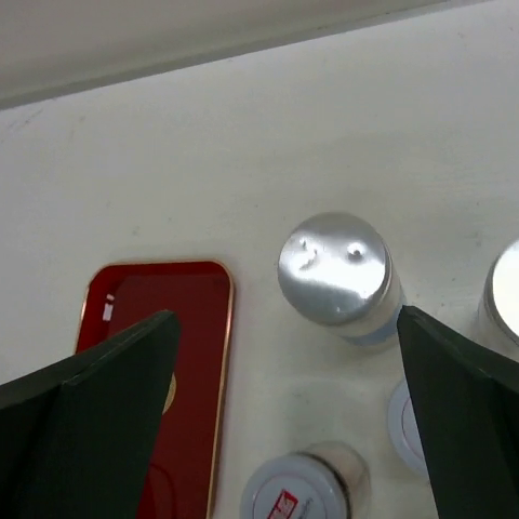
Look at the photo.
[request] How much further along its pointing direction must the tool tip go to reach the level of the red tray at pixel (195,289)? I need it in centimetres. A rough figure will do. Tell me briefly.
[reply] The red tray at pixel (195,289) is 16 centimetres ahead.
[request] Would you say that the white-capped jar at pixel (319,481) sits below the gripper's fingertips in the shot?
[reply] Yes.
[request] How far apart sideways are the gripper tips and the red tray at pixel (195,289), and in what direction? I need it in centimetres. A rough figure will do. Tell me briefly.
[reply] Should be 10 centimetres left.
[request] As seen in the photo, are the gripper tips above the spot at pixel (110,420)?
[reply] Yes.
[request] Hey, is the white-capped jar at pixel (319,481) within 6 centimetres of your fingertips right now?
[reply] No.
